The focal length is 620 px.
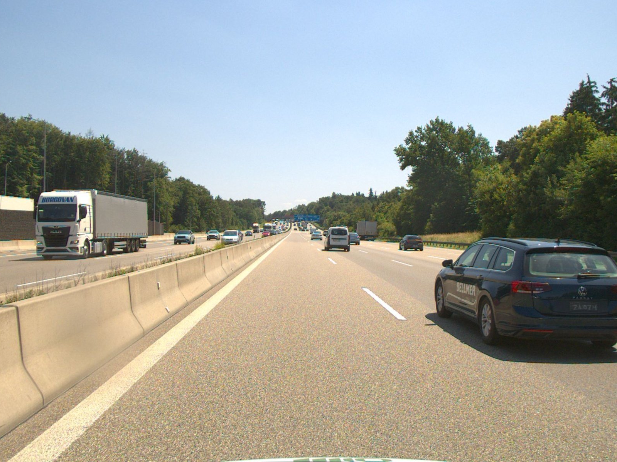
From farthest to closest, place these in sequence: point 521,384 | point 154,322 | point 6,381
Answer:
point 154,322 → point 521,384 → point 6,381

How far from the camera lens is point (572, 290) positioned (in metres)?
6.59

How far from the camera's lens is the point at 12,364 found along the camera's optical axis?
196 inches

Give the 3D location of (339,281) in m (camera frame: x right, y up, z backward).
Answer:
(0.91, -1.44, -18.56)

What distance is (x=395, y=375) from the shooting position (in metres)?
6.59

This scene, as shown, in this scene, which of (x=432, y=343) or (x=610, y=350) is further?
(x=432, y=343)

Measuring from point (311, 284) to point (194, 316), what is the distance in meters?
6.93

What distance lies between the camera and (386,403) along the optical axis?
5575 millimetres

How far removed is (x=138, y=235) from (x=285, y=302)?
123ft

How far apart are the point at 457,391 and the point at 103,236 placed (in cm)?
3658

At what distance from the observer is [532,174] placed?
206 feet

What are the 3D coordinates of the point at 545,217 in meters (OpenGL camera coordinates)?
(23.89, 1.26, -62.66)

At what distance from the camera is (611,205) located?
4634 cm

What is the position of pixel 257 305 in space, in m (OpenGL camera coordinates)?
(-1.01, -1.41, -12.37)

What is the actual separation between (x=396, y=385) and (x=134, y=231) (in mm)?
43259

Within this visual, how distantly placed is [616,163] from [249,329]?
145ft

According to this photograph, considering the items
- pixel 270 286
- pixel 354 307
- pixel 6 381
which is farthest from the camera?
pixel 270 286

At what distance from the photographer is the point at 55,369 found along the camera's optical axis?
5.66m

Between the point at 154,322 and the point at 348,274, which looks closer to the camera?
the point at 154,322

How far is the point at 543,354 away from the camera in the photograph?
716 cm

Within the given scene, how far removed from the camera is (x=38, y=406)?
5.08 m

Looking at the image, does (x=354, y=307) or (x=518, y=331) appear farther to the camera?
(x=354, y=307)

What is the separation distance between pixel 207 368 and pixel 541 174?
60.2 metres
